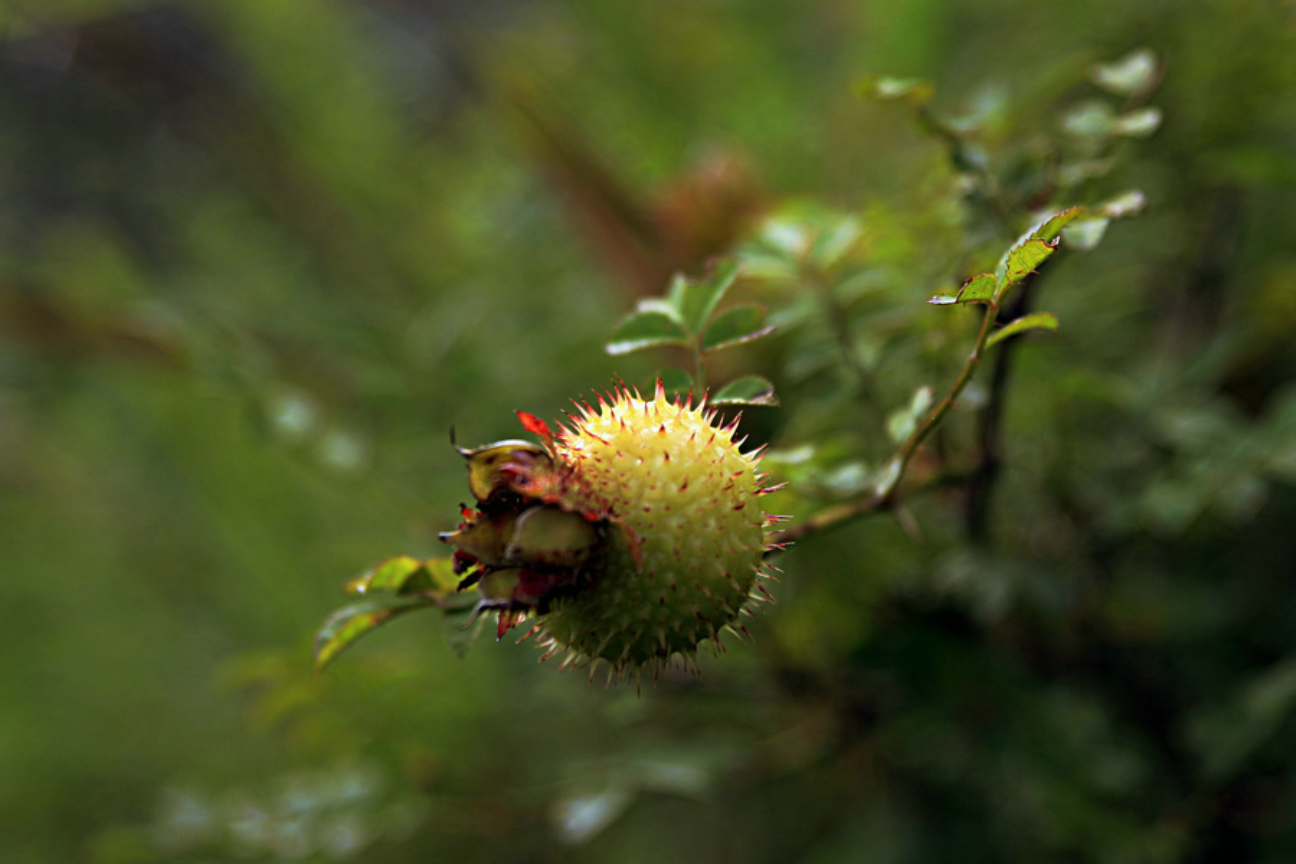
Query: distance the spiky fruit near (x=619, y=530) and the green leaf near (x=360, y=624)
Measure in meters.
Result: about 0.041 metres
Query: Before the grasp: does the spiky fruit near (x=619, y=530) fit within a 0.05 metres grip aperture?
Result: yes
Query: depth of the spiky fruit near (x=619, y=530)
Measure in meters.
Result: about 0.152 metres
